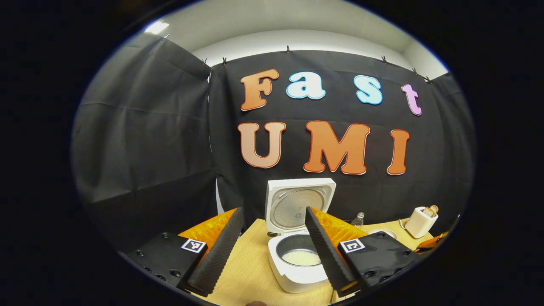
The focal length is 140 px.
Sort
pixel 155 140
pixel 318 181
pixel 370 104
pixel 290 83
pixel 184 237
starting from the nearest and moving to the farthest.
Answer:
1. pixel 184 237
2. pixel 318 181
3. pixel 155 140
4. pixel 370 104
5. pixel 290 83

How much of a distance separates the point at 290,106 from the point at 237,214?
732 millimetres

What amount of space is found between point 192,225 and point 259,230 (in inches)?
17.17

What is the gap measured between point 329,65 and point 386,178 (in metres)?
0.87

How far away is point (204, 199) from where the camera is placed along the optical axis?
2.628 feet

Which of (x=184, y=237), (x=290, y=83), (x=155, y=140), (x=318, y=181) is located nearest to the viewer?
(x=184, y=237)

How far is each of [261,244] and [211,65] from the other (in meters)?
1.49

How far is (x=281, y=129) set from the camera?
2.471 ft

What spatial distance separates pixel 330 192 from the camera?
412 millimetres

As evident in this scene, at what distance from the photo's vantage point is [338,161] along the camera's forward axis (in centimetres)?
66.6

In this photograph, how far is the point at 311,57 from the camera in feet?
2.16

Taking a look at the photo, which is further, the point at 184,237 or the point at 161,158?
the point at 161,158

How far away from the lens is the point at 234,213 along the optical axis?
0.426 ft

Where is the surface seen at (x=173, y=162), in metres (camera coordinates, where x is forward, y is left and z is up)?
(0.590, 0.526, -0.046)

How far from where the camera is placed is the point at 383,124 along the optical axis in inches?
22.19

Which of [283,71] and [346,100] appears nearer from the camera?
[346,100]

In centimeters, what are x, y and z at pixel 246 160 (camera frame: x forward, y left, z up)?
(86.6, 16.6, -4.3)

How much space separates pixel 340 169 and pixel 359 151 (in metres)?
0.15

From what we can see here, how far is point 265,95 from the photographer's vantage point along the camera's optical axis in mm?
777

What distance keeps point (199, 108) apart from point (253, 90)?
40.0 cm

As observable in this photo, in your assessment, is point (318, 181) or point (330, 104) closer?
point (318, 181)

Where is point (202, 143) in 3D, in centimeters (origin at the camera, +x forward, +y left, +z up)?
(82.8, 47.0, 8.2)

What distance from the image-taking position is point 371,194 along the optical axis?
0.61 meters
